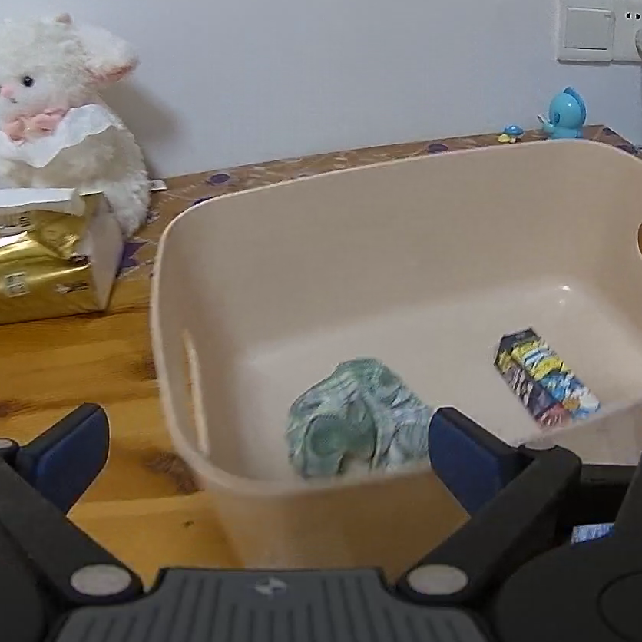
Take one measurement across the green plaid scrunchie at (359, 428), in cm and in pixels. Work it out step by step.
True size ≈ 8.2 cm
Opposite edges: (286, 425), (432, 407)
Size in the image = √((432 − 286)² + (425 − 407)²) = 147 px
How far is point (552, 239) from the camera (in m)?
0.374
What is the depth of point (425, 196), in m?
0.347
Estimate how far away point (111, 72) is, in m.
0.487
